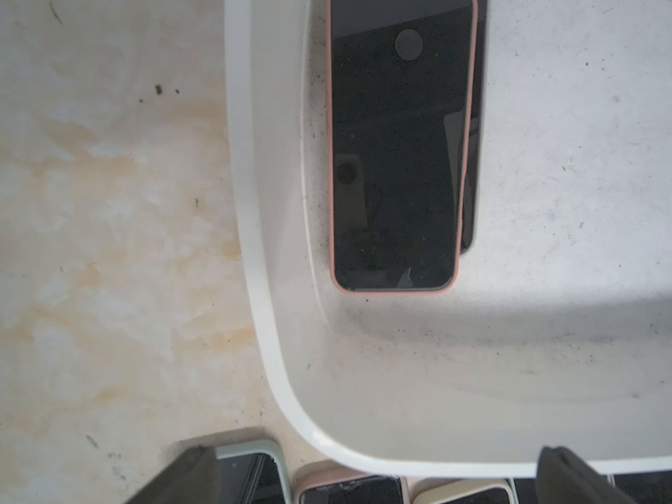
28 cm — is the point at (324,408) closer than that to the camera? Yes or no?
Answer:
Yes
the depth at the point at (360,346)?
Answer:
It's roughly 21.4 cm from the lens.
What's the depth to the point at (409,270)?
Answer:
It's roughly 19.3 cm from the lens.
